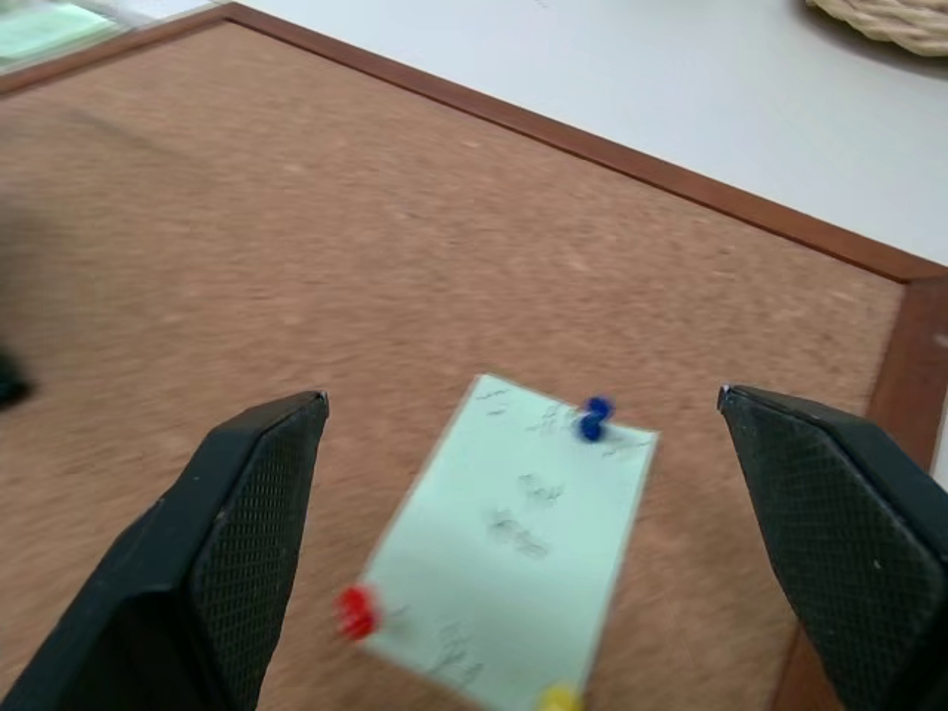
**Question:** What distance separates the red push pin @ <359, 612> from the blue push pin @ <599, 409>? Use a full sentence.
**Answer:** The distance of the red push pin @ <359, 612> from the blue push pin @ <599, 409> is about 76 millimetres.

